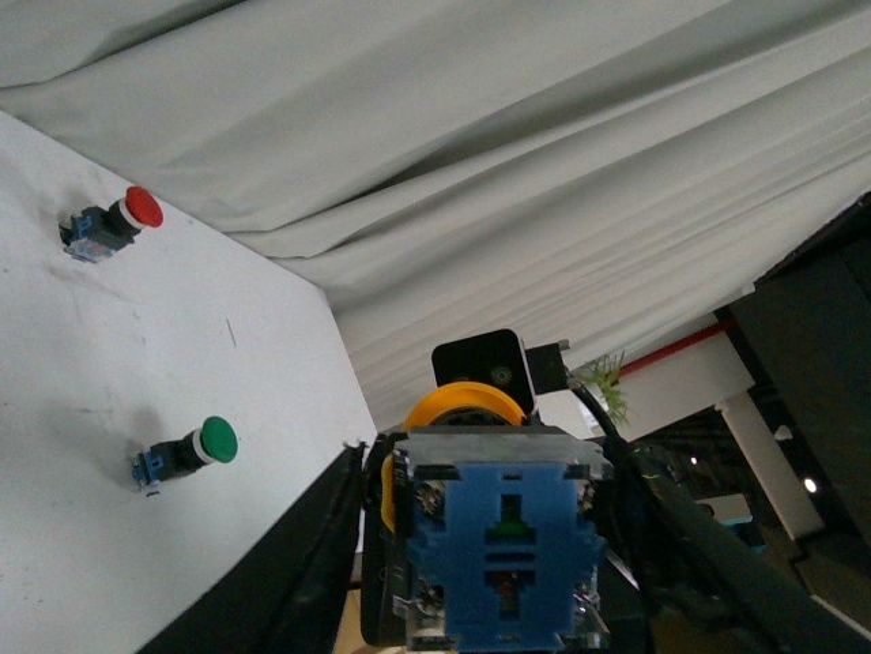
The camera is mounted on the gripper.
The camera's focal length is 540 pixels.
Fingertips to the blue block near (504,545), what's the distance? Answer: 19 mm
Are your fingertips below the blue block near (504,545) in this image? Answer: no
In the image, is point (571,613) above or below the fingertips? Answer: below
